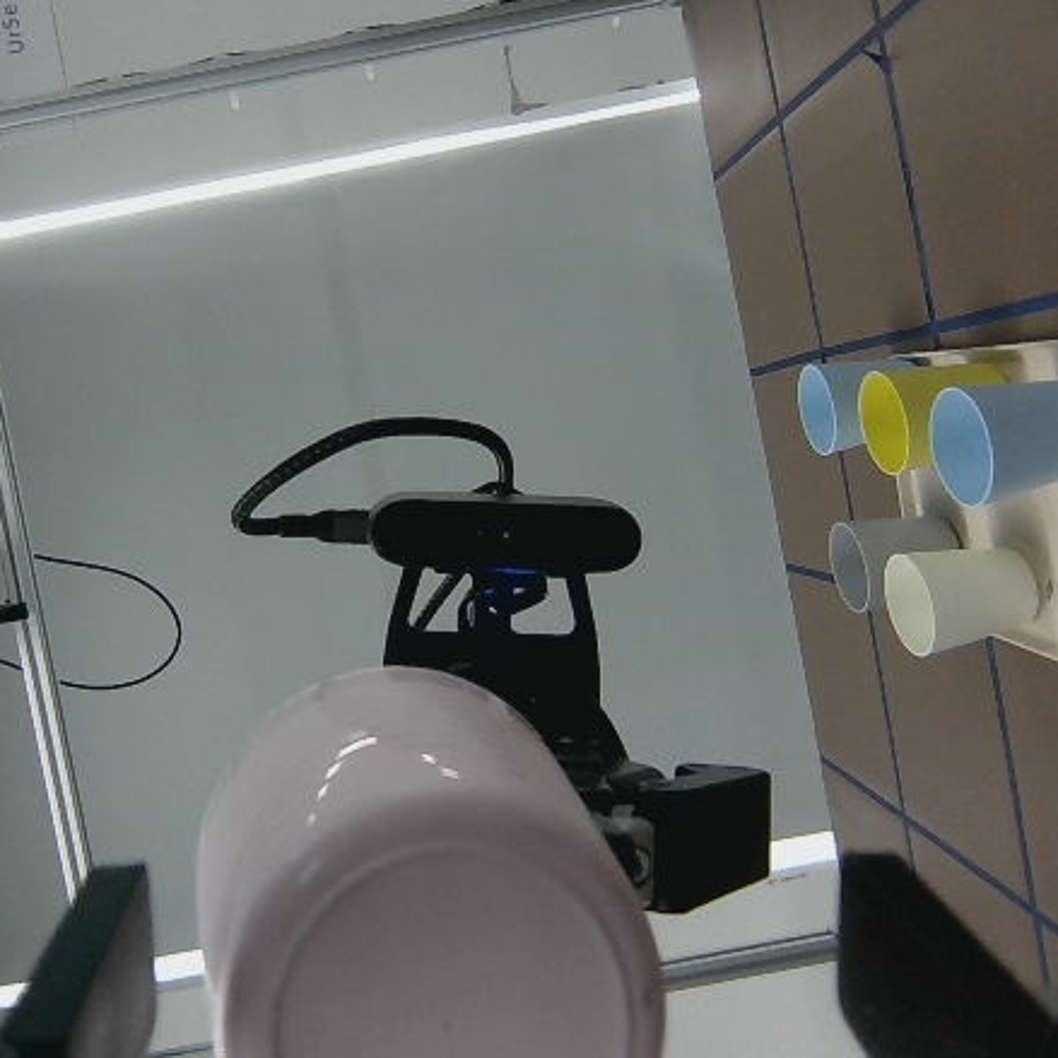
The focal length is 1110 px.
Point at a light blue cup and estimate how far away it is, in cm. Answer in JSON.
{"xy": [1008, 437], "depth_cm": 66.6}
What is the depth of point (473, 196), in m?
2.325
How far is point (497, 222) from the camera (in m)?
2.327
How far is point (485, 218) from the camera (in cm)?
232.7
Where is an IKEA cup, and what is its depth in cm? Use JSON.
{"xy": [970, 594], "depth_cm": 80.2}
